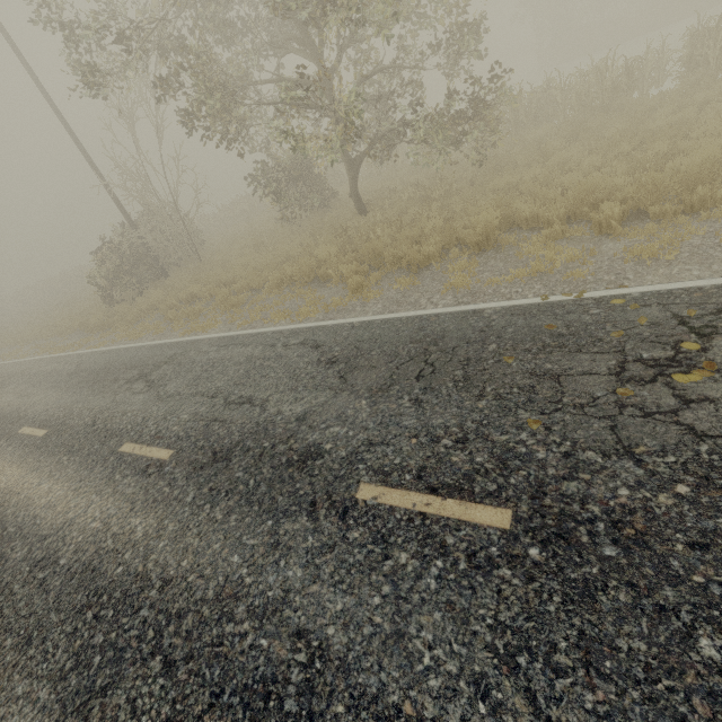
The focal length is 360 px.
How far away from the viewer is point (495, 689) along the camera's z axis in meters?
2.26

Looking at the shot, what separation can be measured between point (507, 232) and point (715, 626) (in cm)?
708

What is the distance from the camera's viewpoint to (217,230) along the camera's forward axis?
25.8 meters

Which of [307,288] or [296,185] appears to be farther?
[296,185]

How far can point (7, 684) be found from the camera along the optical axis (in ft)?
12.0

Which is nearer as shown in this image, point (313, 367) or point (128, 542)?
point (128, 542)

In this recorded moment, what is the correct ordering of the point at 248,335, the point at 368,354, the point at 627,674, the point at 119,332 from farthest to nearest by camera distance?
the point at 119,332, the point at 248,335, the point at 368,354, the point at 627,674

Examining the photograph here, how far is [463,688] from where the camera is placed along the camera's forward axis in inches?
91.4

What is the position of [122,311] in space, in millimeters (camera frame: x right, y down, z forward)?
(-10028, -2062, 15172)

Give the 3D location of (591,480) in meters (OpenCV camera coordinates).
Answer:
(1.93, 0.99, 3.02)

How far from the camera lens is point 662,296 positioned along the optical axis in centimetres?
454

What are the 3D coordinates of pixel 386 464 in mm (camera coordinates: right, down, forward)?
(277, 1128, 3943)

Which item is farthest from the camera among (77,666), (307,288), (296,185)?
(296,185)

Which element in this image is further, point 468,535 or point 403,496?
point 403,496

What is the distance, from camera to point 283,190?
1448 cm

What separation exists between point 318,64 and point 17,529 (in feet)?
44.1

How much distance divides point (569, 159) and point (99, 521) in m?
13.3

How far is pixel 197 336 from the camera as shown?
996cm

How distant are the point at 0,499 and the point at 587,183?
12595 millimetres

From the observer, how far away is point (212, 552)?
12.8 feet

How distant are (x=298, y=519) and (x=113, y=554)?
8.42ft

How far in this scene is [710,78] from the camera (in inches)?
397
